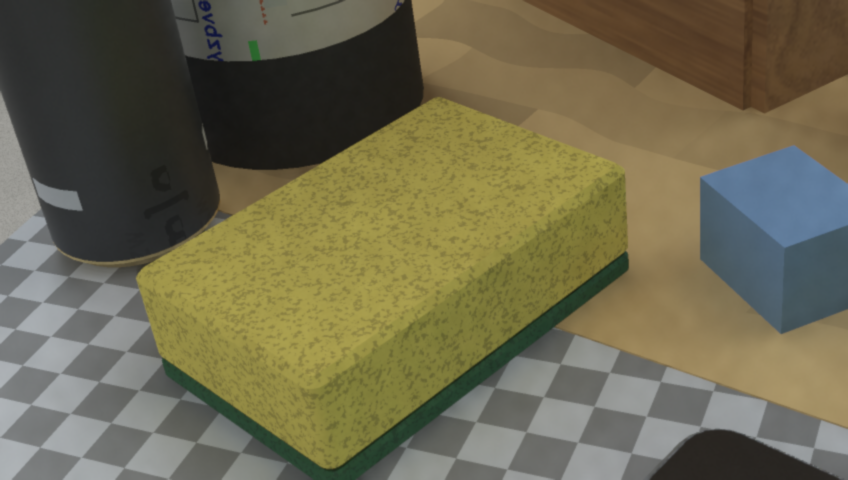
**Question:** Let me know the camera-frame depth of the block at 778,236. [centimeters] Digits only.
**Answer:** 31.6

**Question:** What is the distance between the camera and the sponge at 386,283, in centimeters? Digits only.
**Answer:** 30.8

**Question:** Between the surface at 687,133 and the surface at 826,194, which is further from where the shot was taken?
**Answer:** surface at 687,133

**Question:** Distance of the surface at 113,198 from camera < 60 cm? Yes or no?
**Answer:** yes

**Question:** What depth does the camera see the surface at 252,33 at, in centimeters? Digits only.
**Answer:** 39.8

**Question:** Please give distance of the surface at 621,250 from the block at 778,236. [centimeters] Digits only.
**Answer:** 4.7

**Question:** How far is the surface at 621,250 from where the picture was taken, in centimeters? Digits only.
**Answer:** 35.0

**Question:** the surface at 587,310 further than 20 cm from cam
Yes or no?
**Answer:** yes

